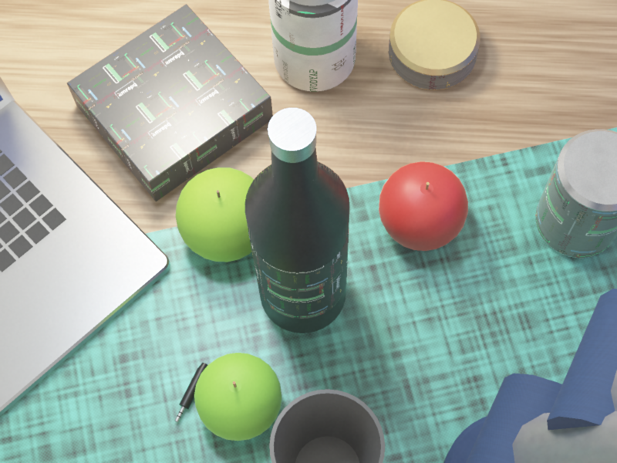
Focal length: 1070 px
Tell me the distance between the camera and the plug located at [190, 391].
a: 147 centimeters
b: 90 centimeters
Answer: b
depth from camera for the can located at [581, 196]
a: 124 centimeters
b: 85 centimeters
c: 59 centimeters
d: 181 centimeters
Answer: b
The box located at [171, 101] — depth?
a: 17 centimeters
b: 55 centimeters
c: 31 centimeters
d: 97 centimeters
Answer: d
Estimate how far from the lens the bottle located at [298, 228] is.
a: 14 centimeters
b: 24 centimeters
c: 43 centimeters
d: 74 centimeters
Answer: d
